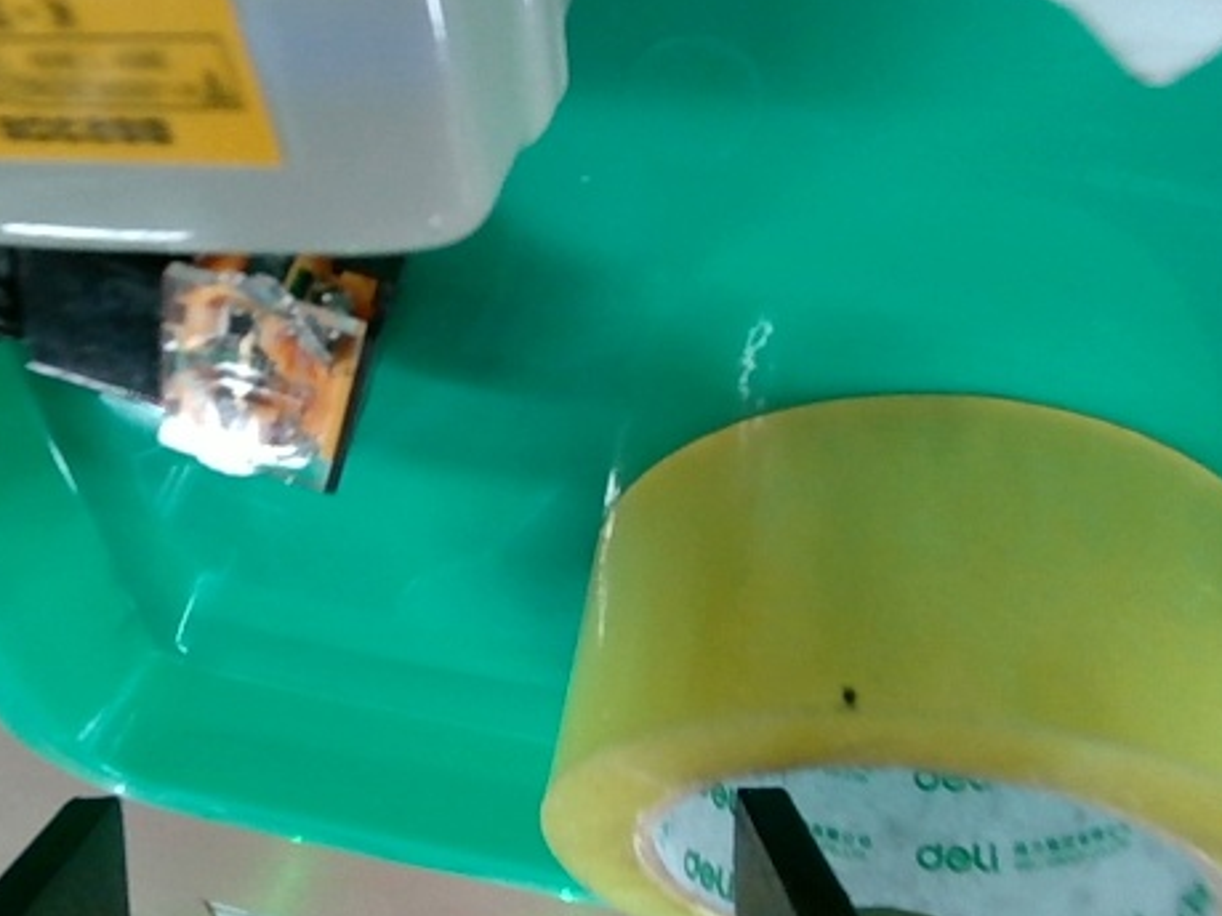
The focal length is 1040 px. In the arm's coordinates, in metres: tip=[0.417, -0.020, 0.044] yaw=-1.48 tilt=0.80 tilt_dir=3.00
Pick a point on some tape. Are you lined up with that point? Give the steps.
Tape: at (991, 629)
Going straight down, the gripper lands at: (499, 568)
Error right in the image ≈ 0.067 m
Error up in the image ≈ 0.057 m, after correcting for the viewing angle (in raw pixels, the point is below the landing spot)
Image right, in the arm's axes = (cos(yaw), sin(yaw)) = (cos(-1.48), sin(-1.48)) = (0.091, -0.996)
Image up, in the arm's axes = (-sin(yaw), cos(yaw)) = (0.996, 0.091)
Move = error right × image right + error up × image up = 0.067 × (0.091, -0.996) + 0.057 × (0.996, 0.091) = (0.063, -0.062) m
Target = tip + move = (0.417, -0.020) + (0.063, -0.062) = (0.480, -0.082) m
Length of the move = √(0.063² + (-0.062)²) = 0.088 m
Lined up (within 0.02 m)? 0.088 ≥ 0.02, so no
